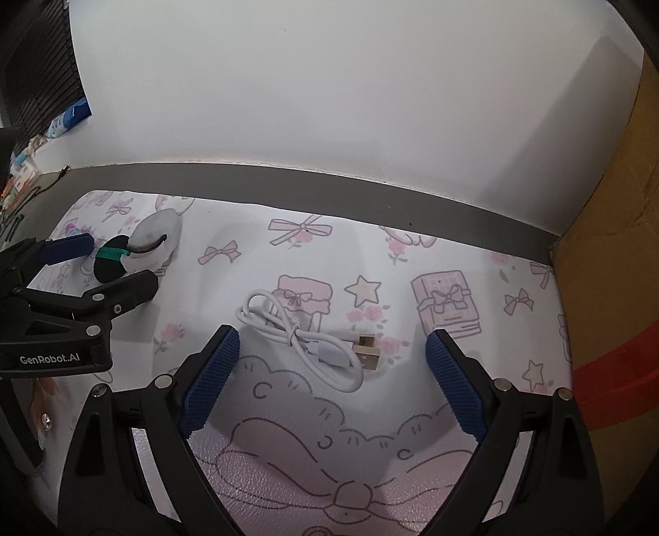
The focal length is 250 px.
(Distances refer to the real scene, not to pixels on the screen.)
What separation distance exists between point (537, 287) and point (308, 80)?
0.694 ft

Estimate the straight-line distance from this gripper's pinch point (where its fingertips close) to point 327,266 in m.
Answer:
0.037

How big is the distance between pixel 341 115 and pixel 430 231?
10.1 cm

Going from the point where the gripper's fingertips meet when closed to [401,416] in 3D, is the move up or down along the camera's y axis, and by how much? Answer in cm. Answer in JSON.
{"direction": "down", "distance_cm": 3.4}

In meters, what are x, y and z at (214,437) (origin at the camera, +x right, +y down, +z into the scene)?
(-0.054, 0.082, 0.088)

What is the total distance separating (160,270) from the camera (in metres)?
0.142

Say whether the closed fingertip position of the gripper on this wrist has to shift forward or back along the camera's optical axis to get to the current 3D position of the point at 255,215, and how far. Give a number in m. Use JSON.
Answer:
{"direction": "forward", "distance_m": 0.040}

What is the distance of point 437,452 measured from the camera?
8.5 cm

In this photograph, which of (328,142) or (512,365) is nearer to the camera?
(512,365)

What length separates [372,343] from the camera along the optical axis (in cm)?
11.5

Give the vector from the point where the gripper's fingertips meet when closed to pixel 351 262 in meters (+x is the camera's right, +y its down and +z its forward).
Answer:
(0.010, -0.036, 0.017)

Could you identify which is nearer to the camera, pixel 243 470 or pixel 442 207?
pixel 243 470

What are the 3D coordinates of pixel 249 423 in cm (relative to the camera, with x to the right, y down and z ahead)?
(-3.7, 7.4, 9.4)

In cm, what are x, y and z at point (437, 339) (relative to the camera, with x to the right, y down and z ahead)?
(4.7, 3.5, 10.1)

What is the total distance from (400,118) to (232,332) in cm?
16.1

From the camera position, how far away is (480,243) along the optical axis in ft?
0.515

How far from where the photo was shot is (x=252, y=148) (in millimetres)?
195

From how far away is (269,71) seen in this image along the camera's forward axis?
13.6 centimetres

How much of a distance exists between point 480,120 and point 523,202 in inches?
3.21

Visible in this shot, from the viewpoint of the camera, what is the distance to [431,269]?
0.473 ft

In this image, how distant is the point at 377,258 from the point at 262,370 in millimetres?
89

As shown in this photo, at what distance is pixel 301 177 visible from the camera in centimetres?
19.5

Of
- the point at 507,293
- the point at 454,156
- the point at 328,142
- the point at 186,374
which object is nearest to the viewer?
the point at 186,374

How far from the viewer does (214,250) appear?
151mm

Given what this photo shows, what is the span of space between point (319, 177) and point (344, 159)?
0.025 metres

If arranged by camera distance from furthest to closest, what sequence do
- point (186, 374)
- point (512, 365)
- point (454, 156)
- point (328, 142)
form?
point (328, 142) > point (454, 156) > point (512, 365) > point (186, 374)

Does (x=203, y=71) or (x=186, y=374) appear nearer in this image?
(x=186, y=374)
